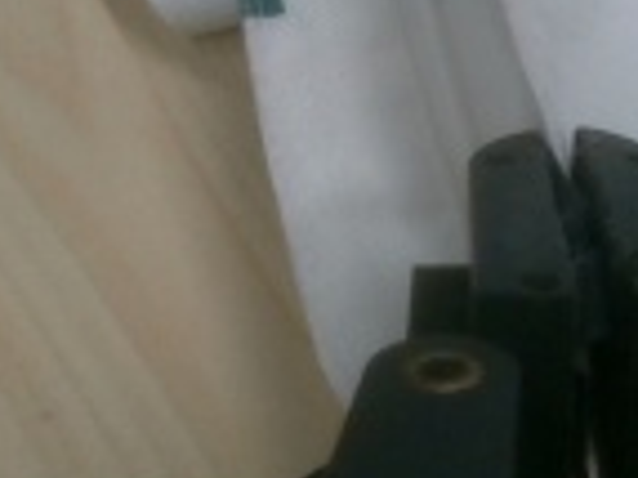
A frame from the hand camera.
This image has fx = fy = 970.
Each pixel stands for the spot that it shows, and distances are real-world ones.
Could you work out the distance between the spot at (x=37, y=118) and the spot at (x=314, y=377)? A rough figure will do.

2 in

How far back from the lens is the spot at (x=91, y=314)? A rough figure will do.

6 in

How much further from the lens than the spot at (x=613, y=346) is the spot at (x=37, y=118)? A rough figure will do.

3 in

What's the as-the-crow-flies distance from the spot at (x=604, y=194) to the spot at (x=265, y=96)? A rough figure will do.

2 in

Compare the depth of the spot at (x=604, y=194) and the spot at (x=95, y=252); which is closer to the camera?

the spot at (x=604, y=194)

